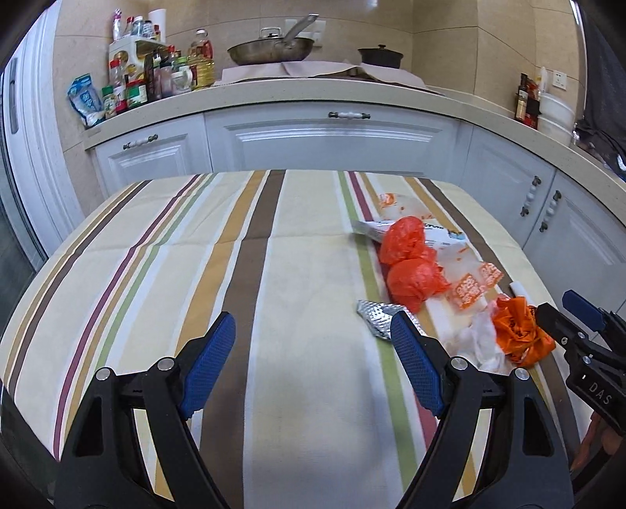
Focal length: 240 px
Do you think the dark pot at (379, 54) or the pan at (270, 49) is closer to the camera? The pan
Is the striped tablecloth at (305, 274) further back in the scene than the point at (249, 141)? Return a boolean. False
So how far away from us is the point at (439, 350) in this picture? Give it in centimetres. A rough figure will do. 8 cm
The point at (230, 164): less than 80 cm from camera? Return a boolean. True
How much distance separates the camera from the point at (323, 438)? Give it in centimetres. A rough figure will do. 12 cm
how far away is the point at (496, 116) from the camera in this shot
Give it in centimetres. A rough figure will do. 45 cm
